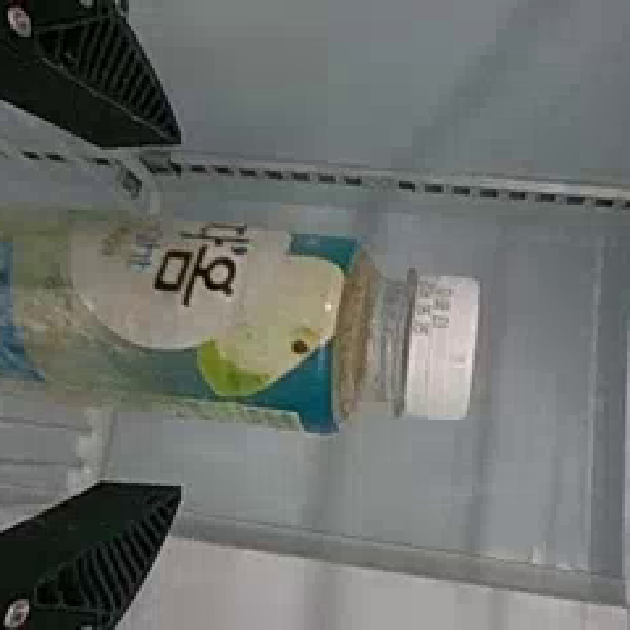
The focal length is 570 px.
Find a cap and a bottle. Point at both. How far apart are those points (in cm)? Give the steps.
Cap: pixel (447, 295), depth ≈ 14.5 cm
Bottle: pixel (232, 321), depth ≈ 13.7 cm
Gap in the image plane ≈ 5.3 cm
Depth gap = 14.5 − 13.7 = 0.8 cm
Distance = √(gap in the image plane² + depth gap²) = √(5.3² + 0.8²) = 5.4 cm
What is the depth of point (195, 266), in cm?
14.1
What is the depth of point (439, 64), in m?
0.208
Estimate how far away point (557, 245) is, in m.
0.309
